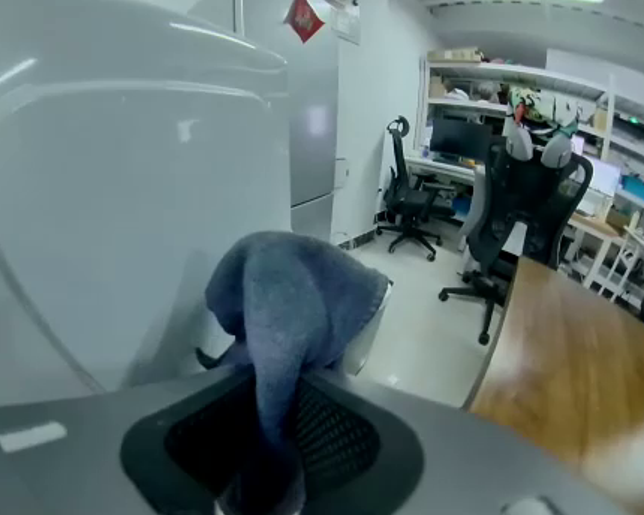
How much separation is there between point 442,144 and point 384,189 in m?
0.850

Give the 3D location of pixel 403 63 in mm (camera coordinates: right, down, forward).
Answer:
(883, -1893, 1814)

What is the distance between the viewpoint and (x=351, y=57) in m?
1.191

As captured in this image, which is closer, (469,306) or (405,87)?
(469,306)

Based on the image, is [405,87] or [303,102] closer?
[303,102]

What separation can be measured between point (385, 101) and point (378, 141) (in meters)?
0.352

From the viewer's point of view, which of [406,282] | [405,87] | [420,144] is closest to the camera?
[406,282]

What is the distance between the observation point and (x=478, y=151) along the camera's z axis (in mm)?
1978

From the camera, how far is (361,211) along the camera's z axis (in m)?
1.904

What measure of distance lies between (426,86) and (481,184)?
1.926 meters

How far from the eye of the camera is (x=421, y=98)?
7.443 ft

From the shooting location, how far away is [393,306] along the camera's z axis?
1.443 m

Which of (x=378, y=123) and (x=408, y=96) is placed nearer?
(x=378, y=123)

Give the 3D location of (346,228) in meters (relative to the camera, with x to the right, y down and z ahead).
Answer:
(0.201, -0.234, 1.824)

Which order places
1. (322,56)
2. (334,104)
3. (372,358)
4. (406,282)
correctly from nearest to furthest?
1. (322,56)
2. (334,104)
3. (372,358)
4. (406,282)

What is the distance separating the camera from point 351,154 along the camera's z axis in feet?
5.024

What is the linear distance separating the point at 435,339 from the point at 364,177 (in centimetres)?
125.2

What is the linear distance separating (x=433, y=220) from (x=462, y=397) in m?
2.088

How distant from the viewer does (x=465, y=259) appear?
1738 millimetres

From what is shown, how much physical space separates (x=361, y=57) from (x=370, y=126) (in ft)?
1.647

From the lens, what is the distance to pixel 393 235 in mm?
2269

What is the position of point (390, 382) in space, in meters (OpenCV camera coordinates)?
(0.342, 0.597, 1.015)

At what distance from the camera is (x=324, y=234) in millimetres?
1137
